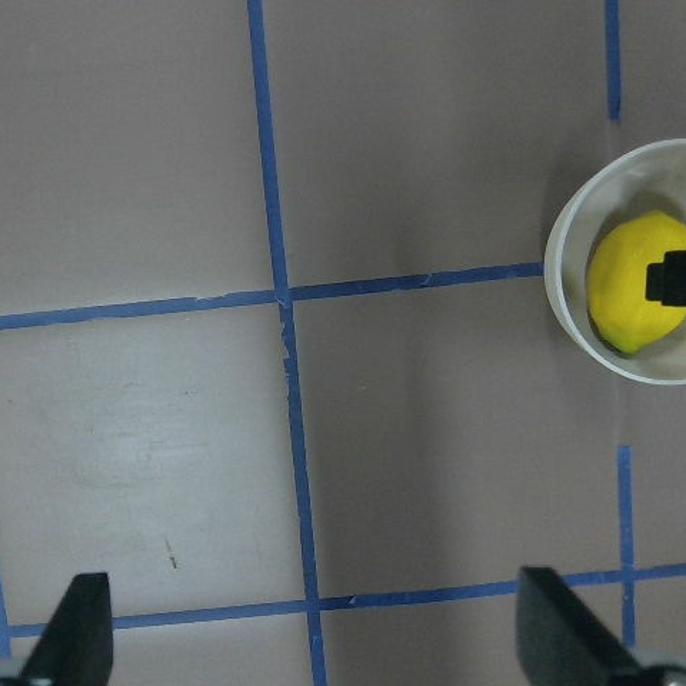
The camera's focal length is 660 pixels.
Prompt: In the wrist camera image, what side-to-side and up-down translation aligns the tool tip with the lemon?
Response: right by 22.6 centimetres, then up by 4.2 centimetres

